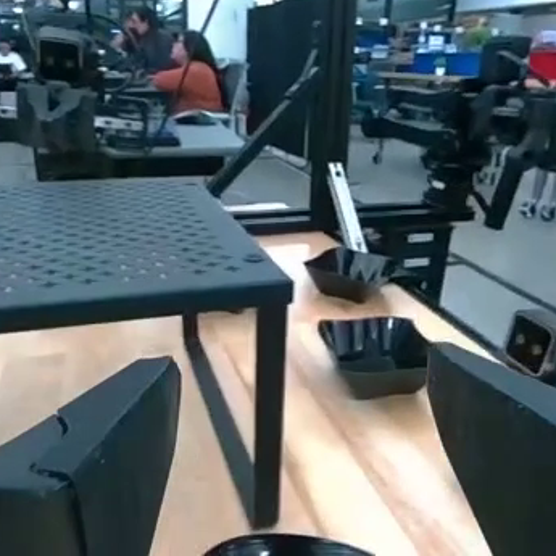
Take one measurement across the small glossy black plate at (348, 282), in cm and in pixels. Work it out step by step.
True size ≈ 9.6 cm
Opposite edges: (304, 265), (385, 282)
Apparent size = √((385 − 304)² + (282 − 265)²) = 83 px
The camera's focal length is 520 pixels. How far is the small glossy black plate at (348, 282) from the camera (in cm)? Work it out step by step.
Depth = focal length × true size ÷ apparent size = 520 × 9.6 ÷ 83 = 60.1 cm
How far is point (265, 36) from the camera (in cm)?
396.2
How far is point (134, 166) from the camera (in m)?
1.18
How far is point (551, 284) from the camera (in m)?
2.63
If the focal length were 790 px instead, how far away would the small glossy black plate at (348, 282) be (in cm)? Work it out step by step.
Depth = focal length × true size ÷ apparent size = 790 × 9.6 ÷ 83 = 91.4 cm
